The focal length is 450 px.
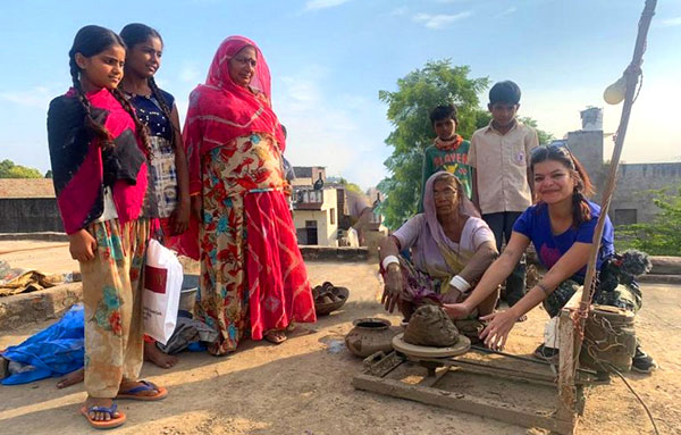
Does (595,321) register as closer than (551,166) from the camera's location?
Yes

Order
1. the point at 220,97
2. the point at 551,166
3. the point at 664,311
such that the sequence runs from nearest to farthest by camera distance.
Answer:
the point at 551,166
the point at 220,97
the point at 664,311

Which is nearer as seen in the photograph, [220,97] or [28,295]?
[220,97]

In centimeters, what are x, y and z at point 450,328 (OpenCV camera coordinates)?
(61, 62, 249)

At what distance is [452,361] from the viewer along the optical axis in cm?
265

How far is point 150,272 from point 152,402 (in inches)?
28.6

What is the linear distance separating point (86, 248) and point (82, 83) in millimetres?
807

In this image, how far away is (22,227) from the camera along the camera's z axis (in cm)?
2098

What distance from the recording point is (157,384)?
2.72 m

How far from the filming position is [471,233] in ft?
10.5

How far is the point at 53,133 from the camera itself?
80.8 inches

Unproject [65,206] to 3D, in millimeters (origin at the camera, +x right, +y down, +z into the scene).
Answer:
(-1265, -52, 2064)

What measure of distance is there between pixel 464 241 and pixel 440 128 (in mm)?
1345

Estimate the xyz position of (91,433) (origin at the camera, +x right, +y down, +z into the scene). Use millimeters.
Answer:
(-1184, 1025, 2135)

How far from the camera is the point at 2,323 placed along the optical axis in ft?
12.5

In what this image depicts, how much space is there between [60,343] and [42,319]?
1.57 m

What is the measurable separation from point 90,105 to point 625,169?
2182 centimetres

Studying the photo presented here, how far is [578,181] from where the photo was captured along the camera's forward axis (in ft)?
8.41

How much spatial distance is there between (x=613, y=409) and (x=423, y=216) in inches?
67.2

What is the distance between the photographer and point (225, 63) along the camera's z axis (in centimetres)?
318

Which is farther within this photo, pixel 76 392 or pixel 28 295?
pixel 28 295

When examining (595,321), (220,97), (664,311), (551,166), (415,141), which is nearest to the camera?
(595,321)

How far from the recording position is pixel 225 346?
3166mm
